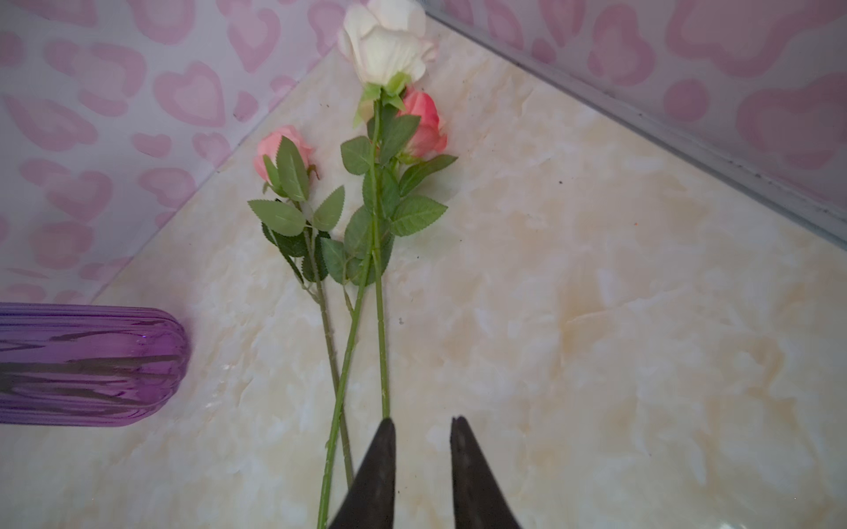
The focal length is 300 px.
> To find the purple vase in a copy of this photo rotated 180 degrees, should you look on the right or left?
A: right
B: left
A
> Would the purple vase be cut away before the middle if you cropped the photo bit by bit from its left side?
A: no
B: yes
B
